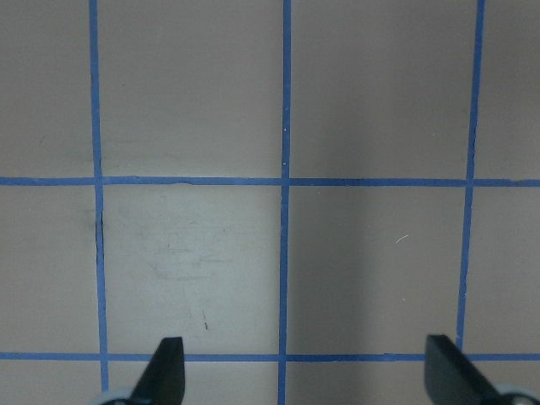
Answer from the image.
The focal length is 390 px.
<question>What's the z-distance of the surface at (147, 390) from the camera (meters)?</question>
<answer>0.112 m.</answer>
<question>the depth at the surface at (177, 136) (meters)?</question>
<answer>0.505 m.</answer>
<question>How far into the scene is the surface at (403, 183), counting from the camera (meters)?</question>
<answer>0.514 m.</answer>
<question>From this vantage point, how far off is the surface at (130, 208) (meters)?</question>
<answer>0.514 m.</answer>
<question>I need the actual distance from the surface at (97, 241) to the surface at (177, 136), not the on-screen one. Report lengths in meters.</question>
<answer>0.173 m.</answer>
<question>Estimate the camera's range to the surface at (296, 126). Report lengths in meters.</question>
<answer>0.505 m.</answer>
<question>How far back from the lens is the surface at (97, 241) (meters)?</question>
<answer>0.518 m.</answer>
